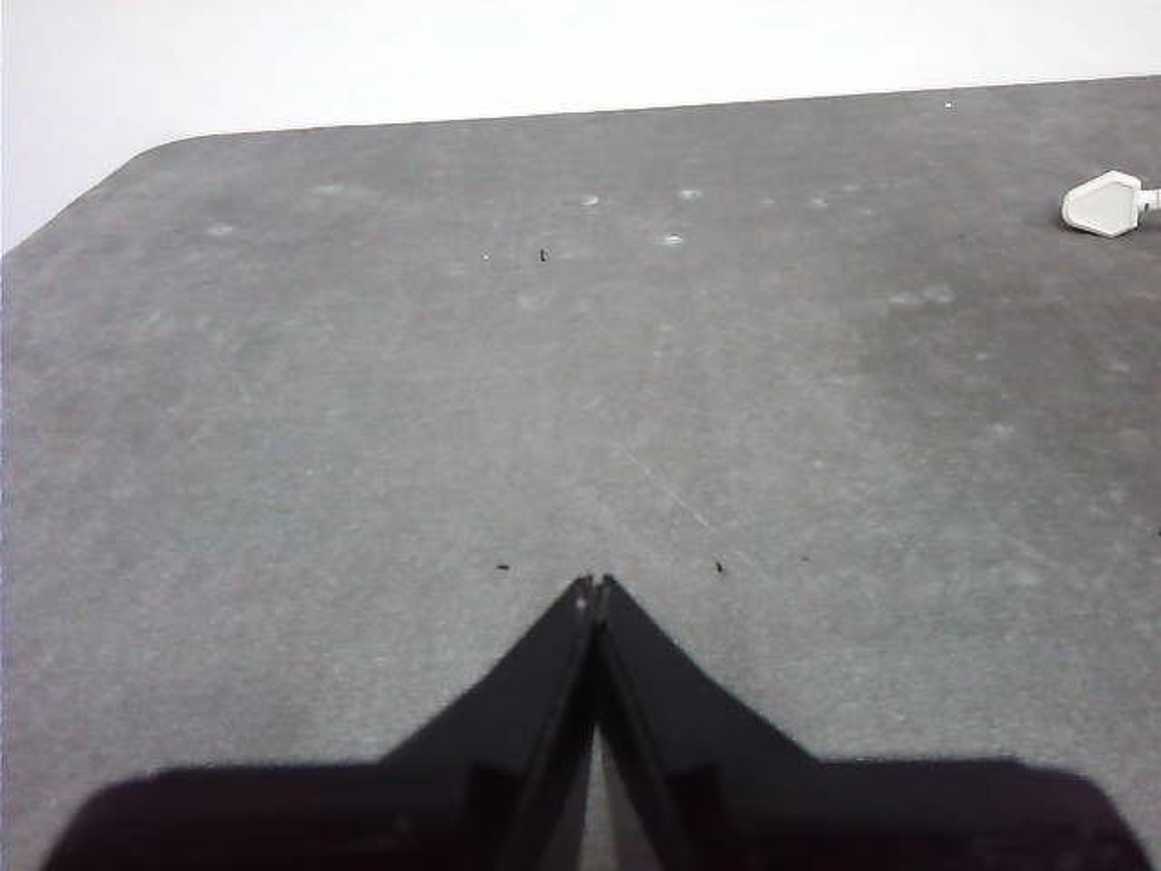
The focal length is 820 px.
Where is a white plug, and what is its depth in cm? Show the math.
Position in the image: (1107, 200)
Edges: (1109, 171), (1109, 238)
Apparent size = 238 − 171 = 67 px
Real size ≈ 3.5 cm
Depth = focal length × real size / apparent size = 820 × 3.5 / 67 = 42.8 cm
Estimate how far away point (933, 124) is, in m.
0.61
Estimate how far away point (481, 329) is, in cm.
40.4
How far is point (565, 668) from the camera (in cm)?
9.8
